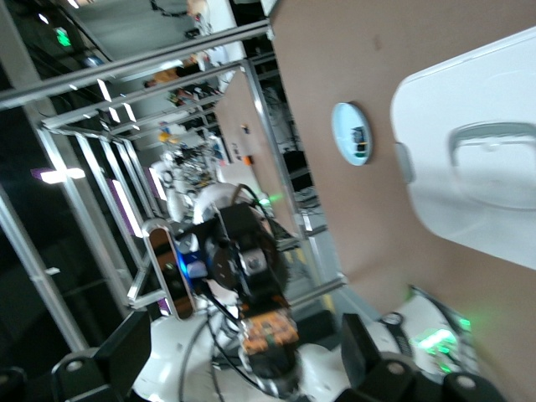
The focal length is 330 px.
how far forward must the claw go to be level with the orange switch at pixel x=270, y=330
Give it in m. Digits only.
0.08

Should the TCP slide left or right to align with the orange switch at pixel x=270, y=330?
right

